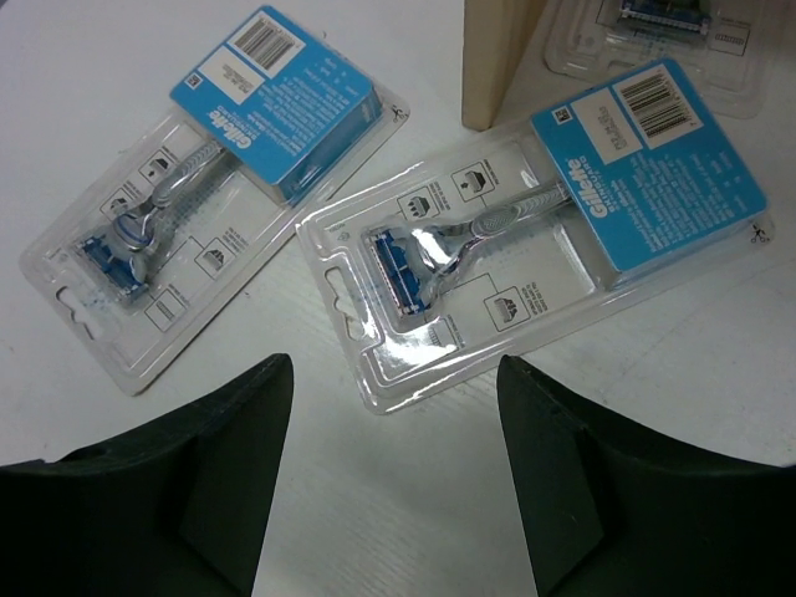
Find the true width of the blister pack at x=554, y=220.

0.103 m.

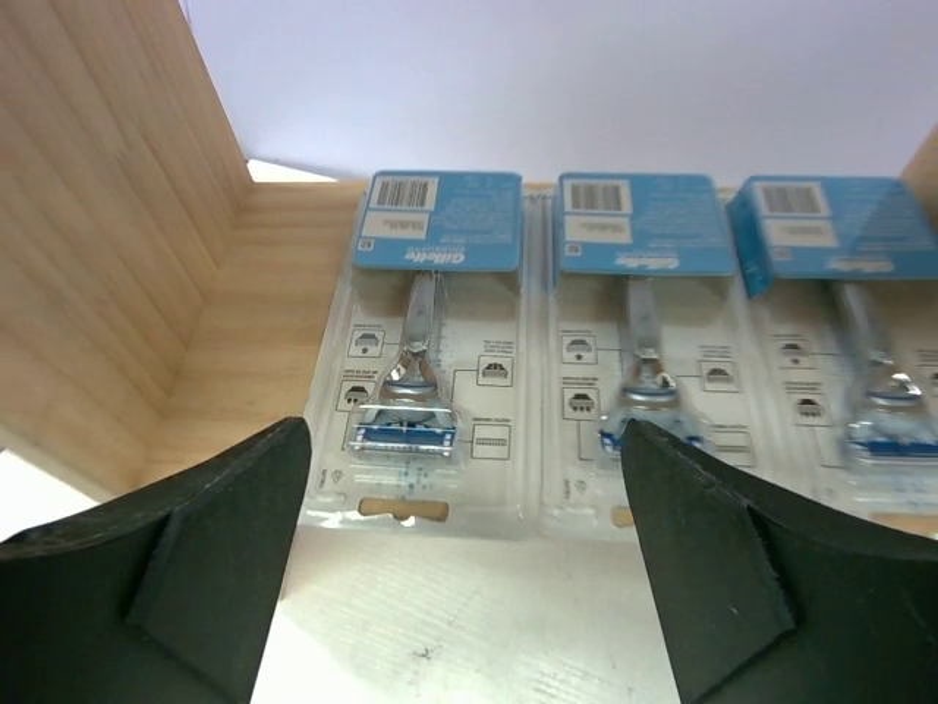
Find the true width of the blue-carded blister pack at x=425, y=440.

0.096 m.

